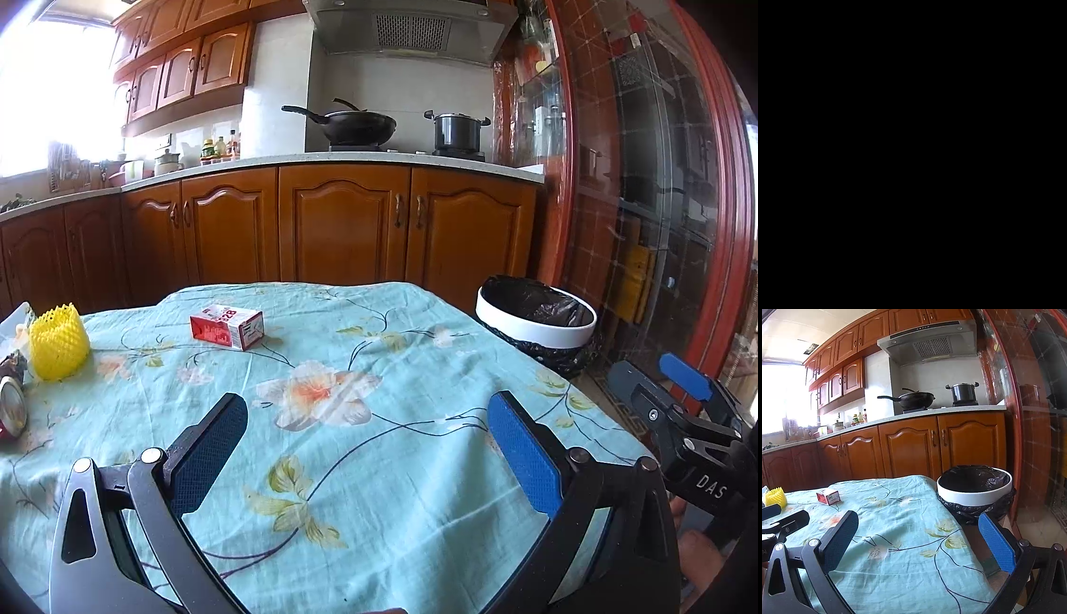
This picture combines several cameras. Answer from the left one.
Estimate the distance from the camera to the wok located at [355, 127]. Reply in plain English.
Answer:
About 988 millimeters from the camera.
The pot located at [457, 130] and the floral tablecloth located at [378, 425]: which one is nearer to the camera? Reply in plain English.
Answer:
The floral tablecloth is the nearer one.
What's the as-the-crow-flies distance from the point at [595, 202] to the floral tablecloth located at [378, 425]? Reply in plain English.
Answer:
roughly 837 millimeters
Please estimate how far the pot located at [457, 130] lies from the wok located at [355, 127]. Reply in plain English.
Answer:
Approximately 407 millimeters.
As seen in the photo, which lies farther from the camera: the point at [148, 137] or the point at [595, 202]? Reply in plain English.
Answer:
The point at [148, 137] is the farther one.
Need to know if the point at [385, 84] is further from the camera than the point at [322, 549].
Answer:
yes
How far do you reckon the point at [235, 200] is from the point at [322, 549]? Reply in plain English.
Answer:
It's about 1101 millimeters.
